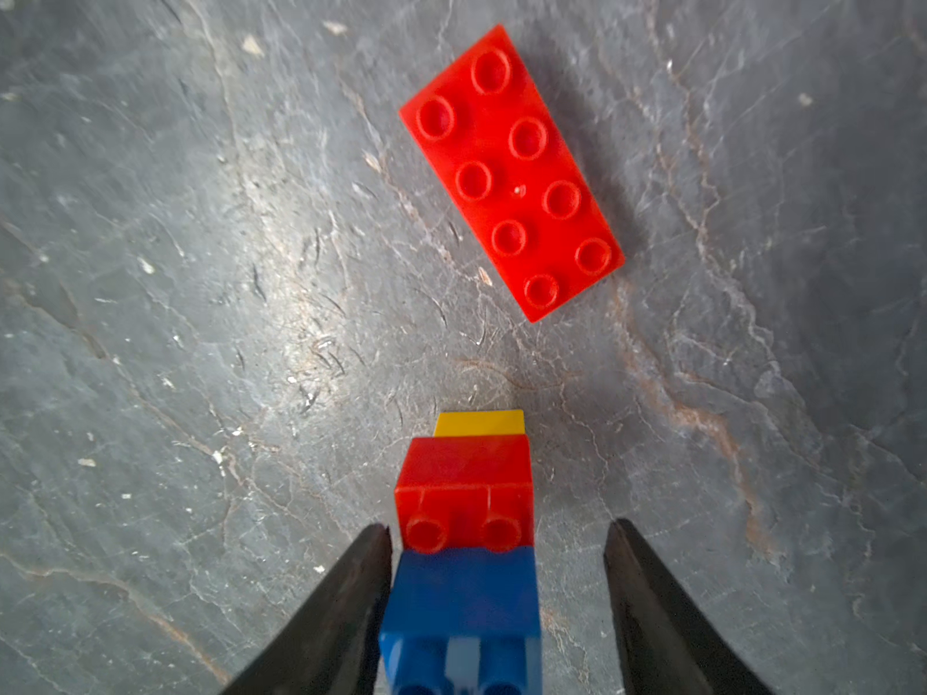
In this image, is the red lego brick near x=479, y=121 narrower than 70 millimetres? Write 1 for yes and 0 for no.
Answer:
1
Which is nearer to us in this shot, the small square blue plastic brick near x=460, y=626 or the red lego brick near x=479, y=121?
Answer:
The small square blue plastic brick.
